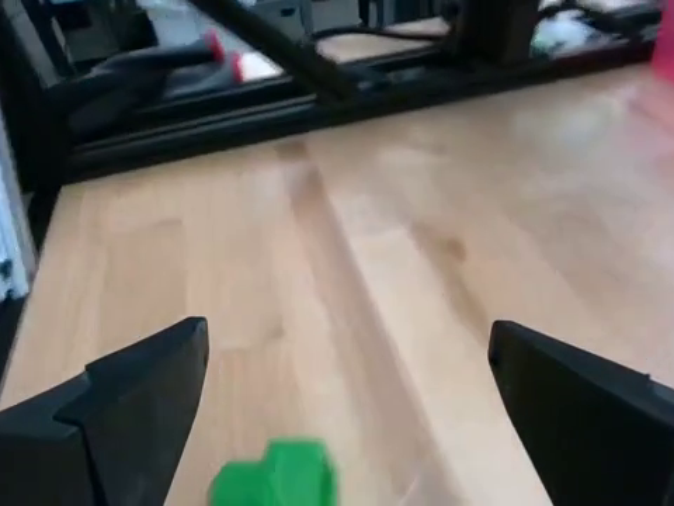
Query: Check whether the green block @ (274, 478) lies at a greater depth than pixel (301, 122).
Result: no
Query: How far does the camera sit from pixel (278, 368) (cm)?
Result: 20.8
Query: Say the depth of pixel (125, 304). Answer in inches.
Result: 9.6
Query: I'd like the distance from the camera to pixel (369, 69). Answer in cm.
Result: 38.7
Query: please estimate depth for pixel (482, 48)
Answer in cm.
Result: 36.9
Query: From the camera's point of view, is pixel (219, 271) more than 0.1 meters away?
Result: yes
